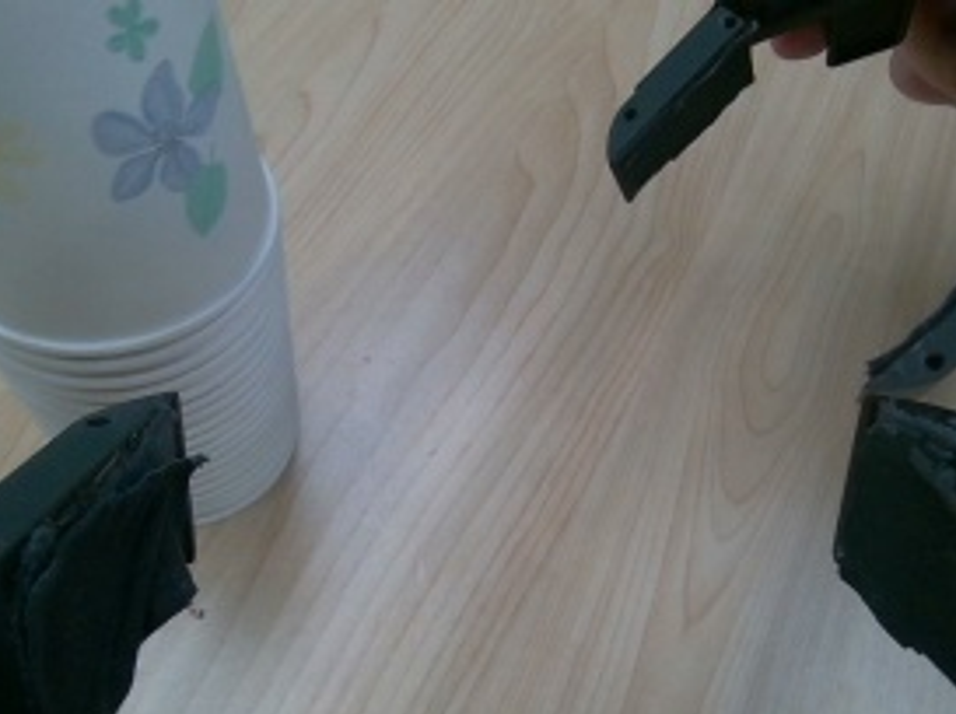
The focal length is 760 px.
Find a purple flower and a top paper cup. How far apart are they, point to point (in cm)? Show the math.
Purple flower: at (152, 141), depth ~ 12.1 cm
Top paper cup: at (57, 120), depth ~ 11.1 cm
Offset across the image ~ 1.0 cm
Depth offset = 12.1 - 11.1 = 1.0 cm
Distance = sqrt(offset across the image**2 + depth offset**2) = sqrt(1.0**2 + 1.0**2) = 1.4 cm
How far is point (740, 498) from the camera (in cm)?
25.4
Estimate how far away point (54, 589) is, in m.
0.068
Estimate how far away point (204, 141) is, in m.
0.131
